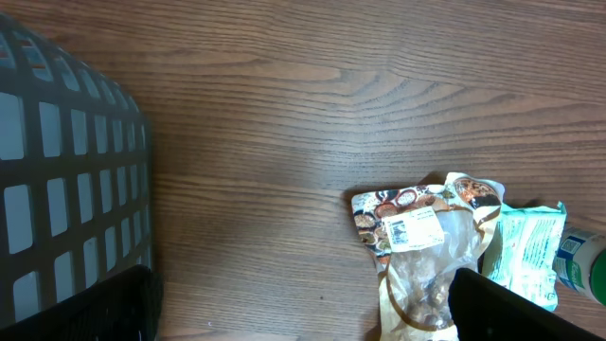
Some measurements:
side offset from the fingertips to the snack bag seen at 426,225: right 0.115 m
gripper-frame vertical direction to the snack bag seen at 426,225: down
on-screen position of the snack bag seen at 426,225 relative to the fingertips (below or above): above
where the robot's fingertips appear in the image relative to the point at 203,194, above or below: below
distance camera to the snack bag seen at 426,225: 0.288 m
